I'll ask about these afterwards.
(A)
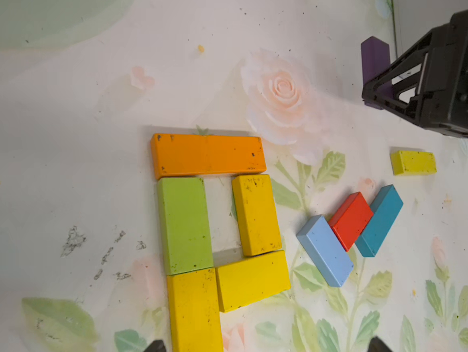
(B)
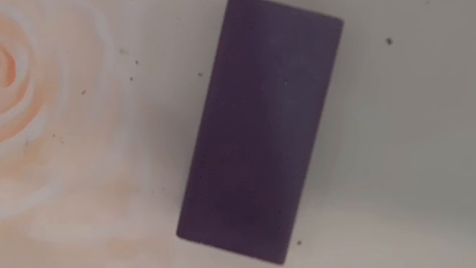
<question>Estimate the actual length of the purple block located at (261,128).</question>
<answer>I'd guess 62 mm.</answer>
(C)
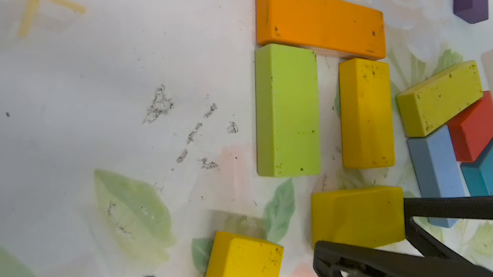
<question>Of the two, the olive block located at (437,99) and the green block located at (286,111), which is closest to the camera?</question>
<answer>It's the green block.</answer>
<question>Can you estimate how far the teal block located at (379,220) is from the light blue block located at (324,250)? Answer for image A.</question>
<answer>Just about 92 mm.</answer>
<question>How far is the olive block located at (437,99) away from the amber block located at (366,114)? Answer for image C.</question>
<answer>approx 75 mm</answer>
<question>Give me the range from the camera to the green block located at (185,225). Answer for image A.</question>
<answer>The green block located at (185,225) sits about 182 mm away.</answer>
